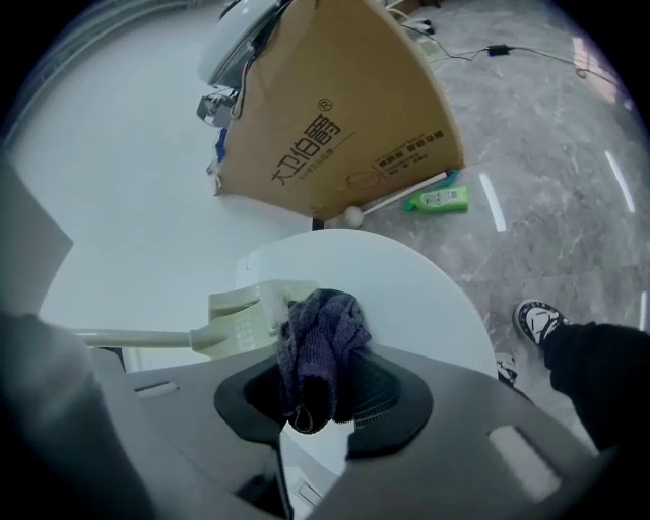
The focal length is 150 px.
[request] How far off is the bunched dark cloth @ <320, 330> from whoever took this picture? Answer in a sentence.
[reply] The camera sees the bunched dark cloth @ <320, 330> at a depth of 91 mm.
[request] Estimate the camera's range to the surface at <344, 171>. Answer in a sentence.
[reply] Measured from the camera, the surface at <344, 171> is 507 mm away.
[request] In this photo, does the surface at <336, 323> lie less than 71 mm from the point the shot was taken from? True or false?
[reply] false
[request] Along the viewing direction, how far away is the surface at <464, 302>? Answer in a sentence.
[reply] The distance from the camera to the surface at <464, 302> comes out to 70 mm.
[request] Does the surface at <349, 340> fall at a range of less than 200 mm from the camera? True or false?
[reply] true
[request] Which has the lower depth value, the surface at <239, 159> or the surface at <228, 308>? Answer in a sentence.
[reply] Depth-wise, of the surface at <239, 159> and the surface at <228, 308>, the nearer is the surface at <228, 308>.
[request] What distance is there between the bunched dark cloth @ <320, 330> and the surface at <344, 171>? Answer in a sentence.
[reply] The real-world distance between the bunched dark cloth @ <320, 330> and the surface at <344, 171> is approximately 570 mm.
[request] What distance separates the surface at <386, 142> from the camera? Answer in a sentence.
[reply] From where the picture was taken, the surface at <386, 142> is about 365 mm away.
